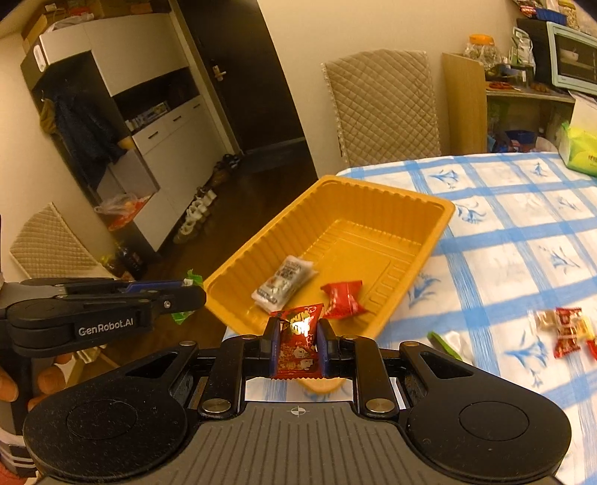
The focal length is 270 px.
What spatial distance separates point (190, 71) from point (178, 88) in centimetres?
28.1

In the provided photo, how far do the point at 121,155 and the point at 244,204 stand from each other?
108.6 centimetres

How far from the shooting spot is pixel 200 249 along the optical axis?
6.301 feet

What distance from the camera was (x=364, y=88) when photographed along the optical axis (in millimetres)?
920

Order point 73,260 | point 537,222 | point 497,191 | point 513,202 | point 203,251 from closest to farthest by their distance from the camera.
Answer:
1. point 537,222
2. point 513,202
3. point 497,191
4. point 73,260
5. point 203,251

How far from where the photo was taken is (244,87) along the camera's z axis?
2.546 meters

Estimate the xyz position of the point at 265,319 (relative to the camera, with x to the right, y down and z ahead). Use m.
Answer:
(-0.041, 0.078, 0.347)

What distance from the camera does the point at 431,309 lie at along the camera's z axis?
0.288 meters

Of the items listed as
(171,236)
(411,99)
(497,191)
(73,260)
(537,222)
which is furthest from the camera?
(171,236)

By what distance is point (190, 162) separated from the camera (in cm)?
233.2

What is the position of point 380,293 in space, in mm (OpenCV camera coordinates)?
(100, 42, 325)

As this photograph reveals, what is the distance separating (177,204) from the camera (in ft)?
7.076

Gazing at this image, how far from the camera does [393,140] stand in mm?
1035

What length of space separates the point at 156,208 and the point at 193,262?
56.0 cm

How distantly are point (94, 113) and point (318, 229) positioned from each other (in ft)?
6.611

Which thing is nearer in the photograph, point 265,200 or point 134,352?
point 134,352

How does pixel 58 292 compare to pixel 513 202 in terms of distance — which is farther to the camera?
pixel 513 202

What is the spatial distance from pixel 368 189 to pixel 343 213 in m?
0.068

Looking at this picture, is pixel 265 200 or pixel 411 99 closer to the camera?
pixel 411 99

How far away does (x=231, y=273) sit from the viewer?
0.350 m

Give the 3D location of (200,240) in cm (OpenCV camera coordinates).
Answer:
(-73.5, -13.3, 200.9)

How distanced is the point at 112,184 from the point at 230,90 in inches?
64.83

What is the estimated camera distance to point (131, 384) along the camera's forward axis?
0.058 metres
